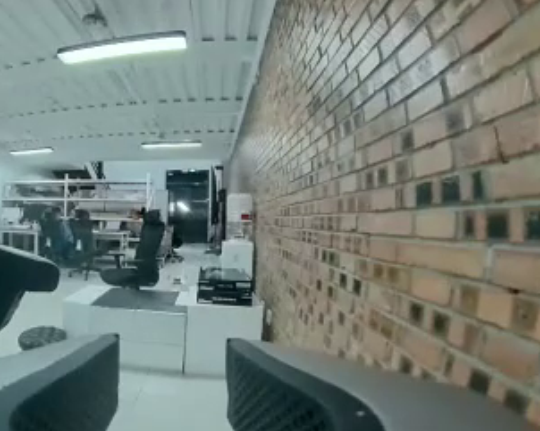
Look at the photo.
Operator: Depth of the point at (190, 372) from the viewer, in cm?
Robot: Around 164.0 cm
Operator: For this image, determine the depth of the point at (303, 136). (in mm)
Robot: Around 1322 mm
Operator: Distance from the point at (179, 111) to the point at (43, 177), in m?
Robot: Around 3.132 m
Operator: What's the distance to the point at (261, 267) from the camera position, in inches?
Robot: Around 90.2 in
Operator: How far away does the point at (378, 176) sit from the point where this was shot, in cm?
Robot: Around 74.2 cm
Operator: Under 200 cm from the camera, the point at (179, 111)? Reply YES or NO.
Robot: NO
